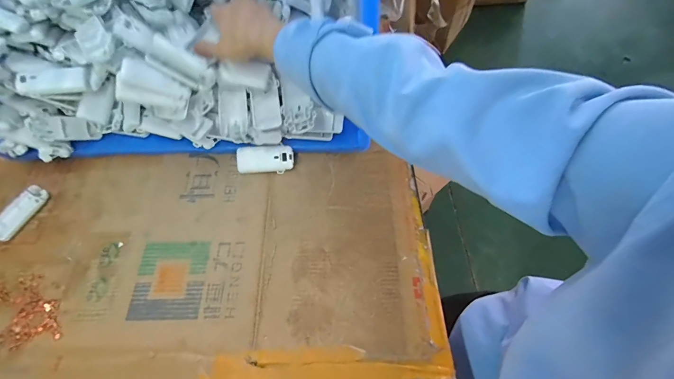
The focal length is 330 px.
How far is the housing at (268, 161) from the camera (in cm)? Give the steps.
Endpoints: (236, 162), (294, 158)
Real size: about 10.1 cm
Apparent size = sqrt((294 - 236)^2 + (162 - 158)^2) = 58 px
Depth = focal length * real size / apparent size = 330 * 10.1 / 58 = 57.5 cm
